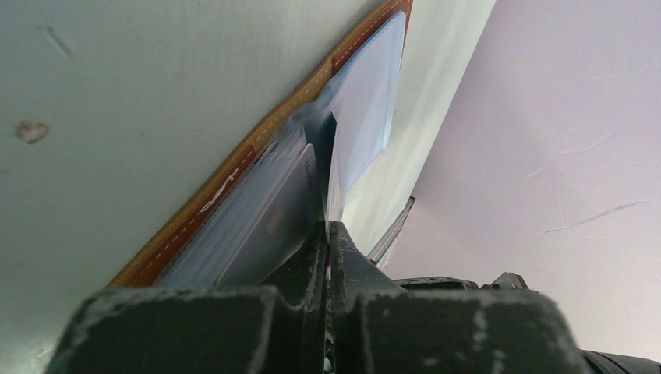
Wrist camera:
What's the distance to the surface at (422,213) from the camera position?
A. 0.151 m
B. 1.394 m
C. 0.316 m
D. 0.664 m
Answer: D
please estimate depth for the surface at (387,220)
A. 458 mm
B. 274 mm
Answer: A
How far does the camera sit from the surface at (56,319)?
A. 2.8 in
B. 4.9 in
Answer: A
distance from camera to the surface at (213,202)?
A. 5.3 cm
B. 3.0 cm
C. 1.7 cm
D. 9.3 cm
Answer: D
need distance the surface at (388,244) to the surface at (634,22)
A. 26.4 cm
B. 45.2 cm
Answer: B
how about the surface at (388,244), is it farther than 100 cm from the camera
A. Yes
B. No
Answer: B
